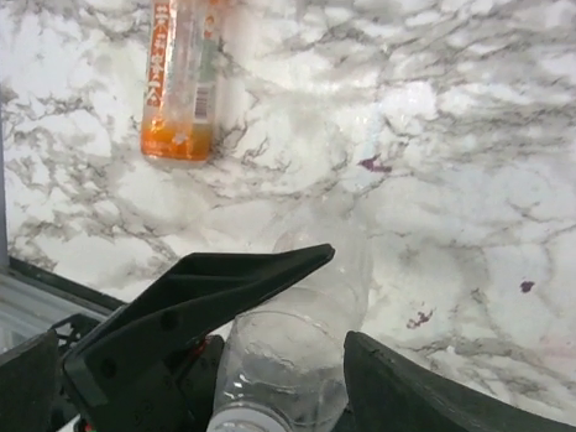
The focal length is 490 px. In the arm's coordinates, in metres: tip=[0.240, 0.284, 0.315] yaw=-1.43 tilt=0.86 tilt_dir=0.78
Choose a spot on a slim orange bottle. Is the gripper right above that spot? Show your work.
Slim orange bottle: pixel (186, 8)
Spot straight below the gripper: (426, 238)
Offset right in the image ≈ -0.185 m
Offset up in the image ≈ 0.189 m
Image right, in the arm's axes = (cos(yaw), sin(yaw)) = (cos(-1.43), sin(-1.43)) = (0.140, -0.990)
Image up, in the arm's axes = (-sin(yaw), cos(yaw)) = (0.990, 0.140)
Move = offset right × image right + offset up × image up = -0.185 × (0.140, -0.990) + 0.189 × (0.990, 0.140) = (0.161, 0.210) m
Target = tip + move = (0.240, 0.284) + (0.161, 0.210) = (0.401, 0.494) m
Distance to move = √(0.161² + 0.210²) = 0.265 m
Lined up (within 0.02 m)? 0.265 ≥ 0.02, so no
